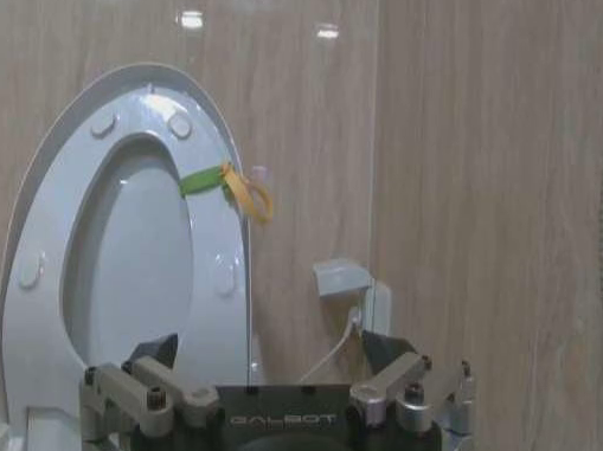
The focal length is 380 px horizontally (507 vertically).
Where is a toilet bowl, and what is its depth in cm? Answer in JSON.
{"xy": [117, 263], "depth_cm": 65.7}
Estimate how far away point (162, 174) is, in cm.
67.5
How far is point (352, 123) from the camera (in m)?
0.963
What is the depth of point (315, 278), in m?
0.916
